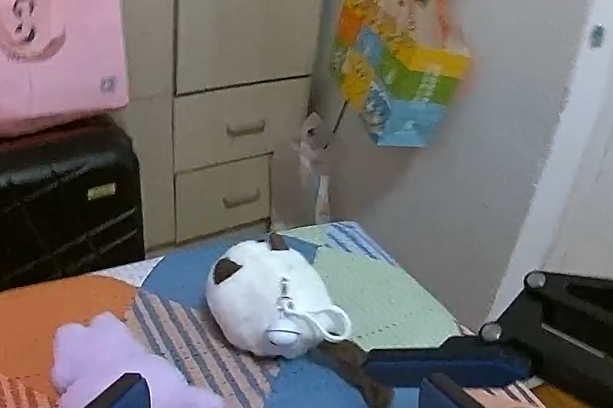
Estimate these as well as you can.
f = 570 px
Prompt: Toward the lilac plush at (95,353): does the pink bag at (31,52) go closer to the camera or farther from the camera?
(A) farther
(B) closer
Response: (B) closer

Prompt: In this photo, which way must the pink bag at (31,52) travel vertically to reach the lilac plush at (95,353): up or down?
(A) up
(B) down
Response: (B) down

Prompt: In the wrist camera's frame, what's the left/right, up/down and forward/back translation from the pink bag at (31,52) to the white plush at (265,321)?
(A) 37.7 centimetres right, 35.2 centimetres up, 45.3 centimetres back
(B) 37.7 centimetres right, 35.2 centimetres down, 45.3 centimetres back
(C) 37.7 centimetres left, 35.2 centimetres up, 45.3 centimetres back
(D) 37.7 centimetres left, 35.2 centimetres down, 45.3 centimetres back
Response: (B) 37.7 centimetres right, 35.2 centimetres down, 45.3 centimetres back

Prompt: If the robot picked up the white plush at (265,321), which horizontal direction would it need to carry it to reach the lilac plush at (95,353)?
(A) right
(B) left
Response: (B) left

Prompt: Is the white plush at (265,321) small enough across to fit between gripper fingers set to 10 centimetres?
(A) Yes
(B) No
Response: (A) Yes

